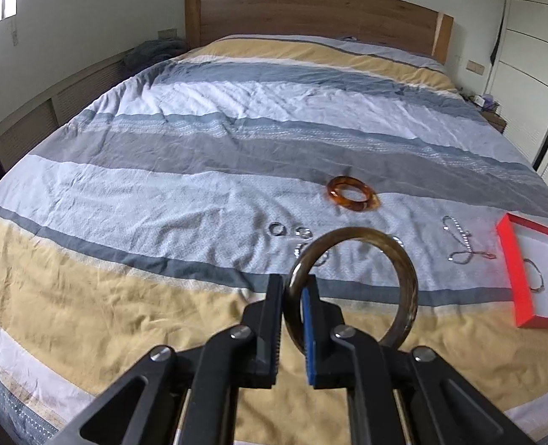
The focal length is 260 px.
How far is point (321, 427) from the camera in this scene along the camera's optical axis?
18.0 centimetres

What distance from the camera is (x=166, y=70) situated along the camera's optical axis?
40.69 inches

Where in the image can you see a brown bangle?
(398, 254)

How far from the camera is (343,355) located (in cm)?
6.9

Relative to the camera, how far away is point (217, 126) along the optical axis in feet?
1.867

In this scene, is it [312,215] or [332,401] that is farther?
[312,215]

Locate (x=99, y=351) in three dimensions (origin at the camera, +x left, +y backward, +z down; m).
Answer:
(0.200, -0.218, 0.146)

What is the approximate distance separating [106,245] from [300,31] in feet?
5.586

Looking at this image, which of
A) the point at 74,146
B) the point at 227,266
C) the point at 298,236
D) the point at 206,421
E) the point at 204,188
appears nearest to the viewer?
the point at 206,421

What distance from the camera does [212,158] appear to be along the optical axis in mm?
473

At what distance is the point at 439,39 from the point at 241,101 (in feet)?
5.227

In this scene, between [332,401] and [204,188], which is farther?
[204,188]

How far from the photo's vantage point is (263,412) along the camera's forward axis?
0.631ft

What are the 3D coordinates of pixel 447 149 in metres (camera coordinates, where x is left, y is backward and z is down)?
(-0.455, -0.554, -0.191)

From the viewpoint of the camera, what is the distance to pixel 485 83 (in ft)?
4.397

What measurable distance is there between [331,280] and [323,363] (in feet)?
0.778

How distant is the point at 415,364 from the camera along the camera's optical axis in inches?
2.19

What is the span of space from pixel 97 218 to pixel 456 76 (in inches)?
88.68
